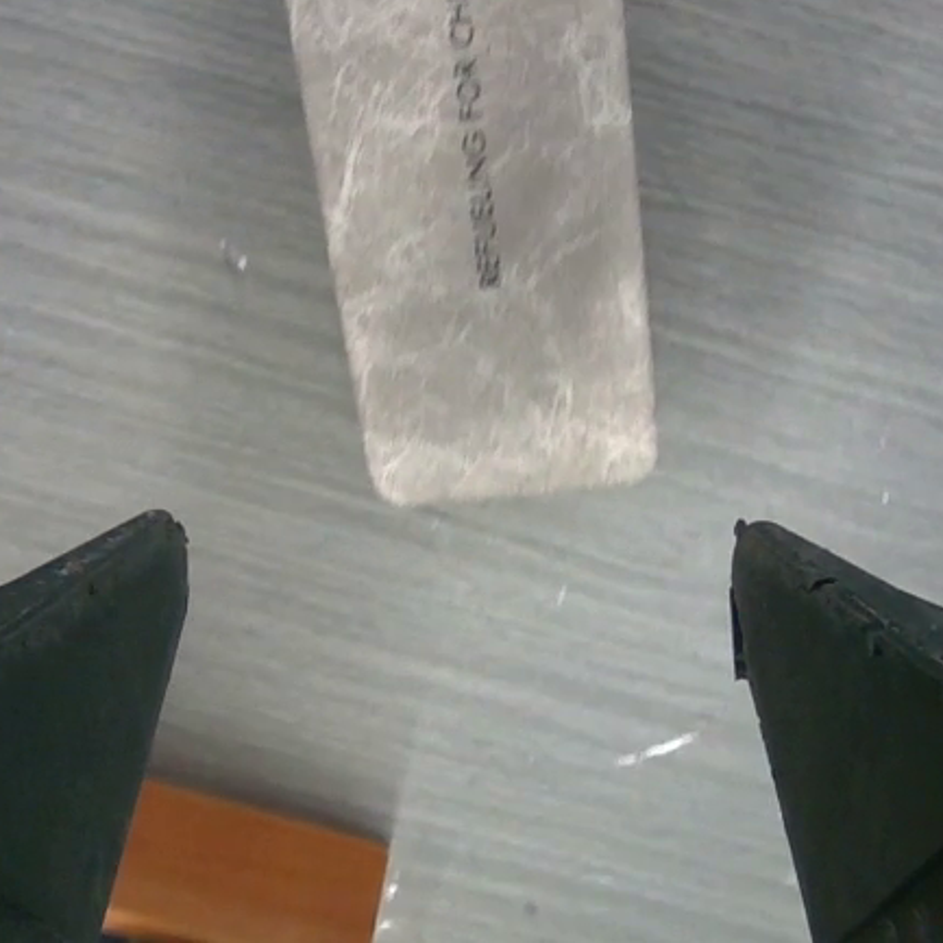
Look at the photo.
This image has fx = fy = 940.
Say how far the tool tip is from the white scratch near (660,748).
5.9 inches
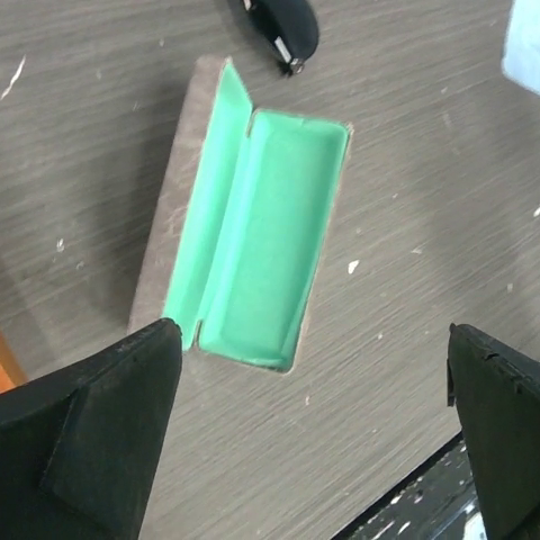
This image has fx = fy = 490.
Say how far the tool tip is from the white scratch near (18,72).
8.9 inches
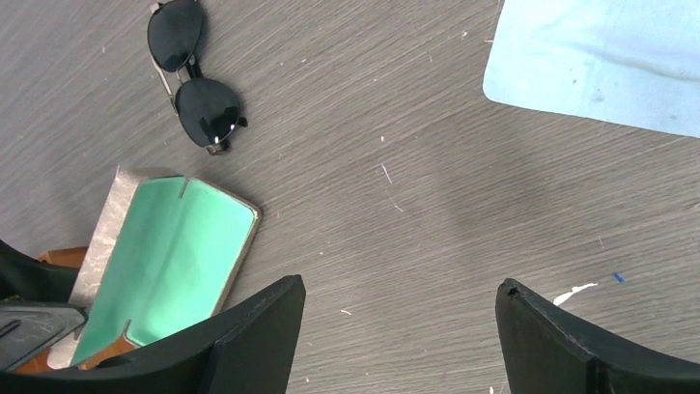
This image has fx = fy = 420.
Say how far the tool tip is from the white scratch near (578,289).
6.1 inches
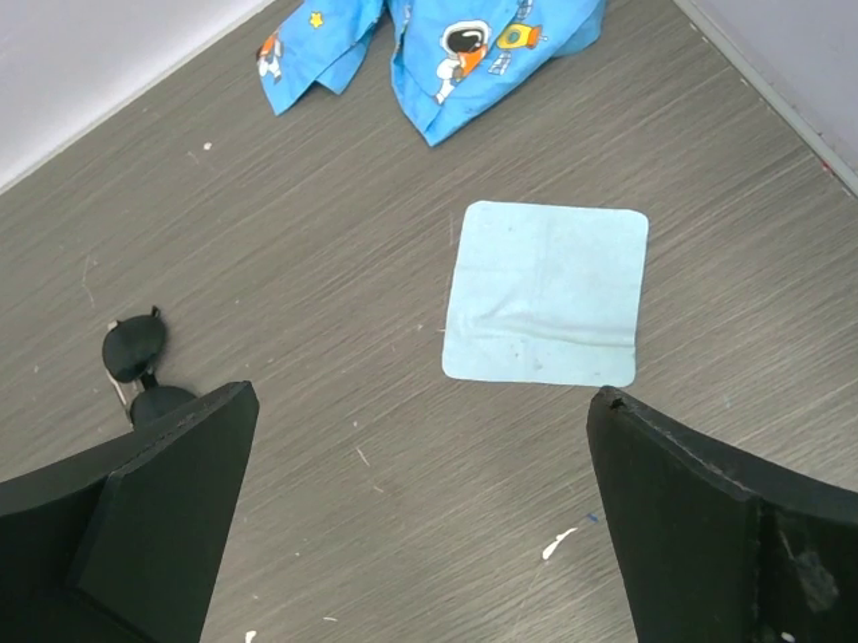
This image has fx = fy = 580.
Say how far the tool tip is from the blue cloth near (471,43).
15.2 inches
